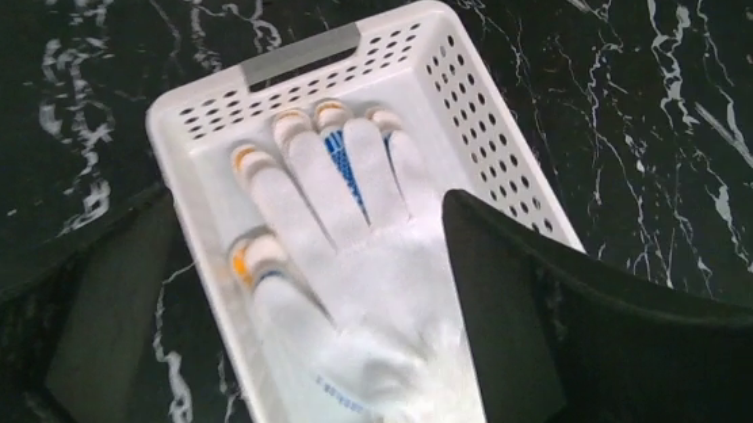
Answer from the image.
How far is the white glove beyond where the jaws currently end, along the gripper axis, in inches? 2.7 inches
With respect to the gripper, is the white glove located on the left or on the right? right
